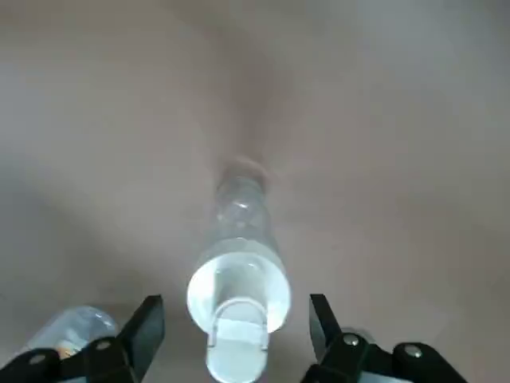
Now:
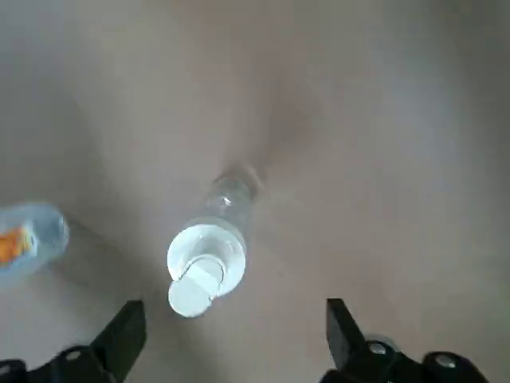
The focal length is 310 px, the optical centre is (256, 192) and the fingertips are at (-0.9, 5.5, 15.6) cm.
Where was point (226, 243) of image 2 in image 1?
[249, 267]
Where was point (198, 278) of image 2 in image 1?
[236, 334]
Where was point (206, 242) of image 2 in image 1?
[225, 276]
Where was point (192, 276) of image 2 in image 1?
[226, 335]
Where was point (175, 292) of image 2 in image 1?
[217, 362]
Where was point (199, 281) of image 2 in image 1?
[238, 336]
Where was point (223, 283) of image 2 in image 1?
[269, 321]
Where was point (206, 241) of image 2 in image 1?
[225, 275]
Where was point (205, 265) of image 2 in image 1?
[236, 311]
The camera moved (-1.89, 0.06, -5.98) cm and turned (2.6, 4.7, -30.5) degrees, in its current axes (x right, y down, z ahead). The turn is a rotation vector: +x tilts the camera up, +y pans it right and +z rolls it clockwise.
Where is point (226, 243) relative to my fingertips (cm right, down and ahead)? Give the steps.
In image 1: (249, 267)
Lens distortion: small
Without the rotation = (249, 267) rotated by (-2.6, -4.7, 30.5) degrees = (183, 261)
Disparity in x = 183 − 226 = -43 px
Pixels from centre = 183 − 256 = -73 px
Depth = (focal length × move right − pixels from centre × move ahead) ÷ disparity = (310 × (-1.89) − (-73) × (-5.98)) ÷ (-43) = (-585.9 − 436.54) ÷ (-43) = -1022.44 ÷ (-43) = 23.8 cm
Right of the camera = (x − centre x) × depth ÷ focal length = (226 − 256) × 23.8 ÷ 310 = -2.3 cm
Down from the camera = (y − centre y) × depth ÷ focal length = (243 − 192) × 23.8 ÷ 310 = 3.9 cm
From the fingertips = (right, down, depth) − fingertips = (-2.3, 3.9, 23.8) − (-0.9, 5.5, 15.6) = (-1.4, -1.6, 8.2) cm
Would the fingertips close on that exact spot? no
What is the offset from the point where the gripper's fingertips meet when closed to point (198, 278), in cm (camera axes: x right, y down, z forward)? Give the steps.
In image 1: (236, 334)
Lens distortion: small
Without the rotation = (236, 334) rotated by (-2.6, -4.7, 30.5) degrees = (135, 316)
Disparity in x = 135 − 198 = -63 px
Pixels from centre = 135 − 256 = -121 px
Depth = (focal length × move right − pixels from centre × move ahead) ÷ disparity = (310 × (-1.89) − (-121) × (-5.98)) ÷ (-63) = (-585.9 − 723.58) ÷ (-63) = -1309.48 ÷ (-63) = 20.8 cm
Right of the camera = (x − centre x) × depth ÷ focal length = (198 − 256) × 20.8 ÷ 310 = -3.9 cm
Down from the camera = (y − centre y) × depth ÷ focal length = (278 − 192) × 20.8 ÷ 310 = 5.8 cm
From the fingertips = (right, down, depth) − fingertips = (-3.9, 5.8, 20.8) − (-0.9, 5.5, 15.6) = (-3.0, 0.3, 5.2) cm
Would the fingertips close on that exact spot? no
